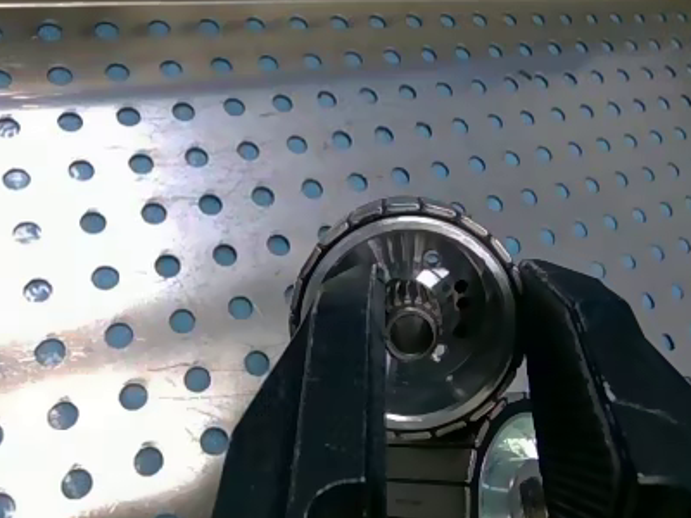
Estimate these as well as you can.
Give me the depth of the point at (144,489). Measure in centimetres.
14.9 centimetres.
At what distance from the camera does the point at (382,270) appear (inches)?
3.8 inches.
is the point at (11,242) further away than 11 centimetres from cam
Yes.
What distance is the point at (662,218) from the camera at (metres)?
0.240 metres.
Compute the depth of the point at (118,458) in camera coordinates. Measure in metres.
0.150 metres.
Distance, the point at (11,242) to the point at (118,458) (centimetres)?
5.5 centimetres.
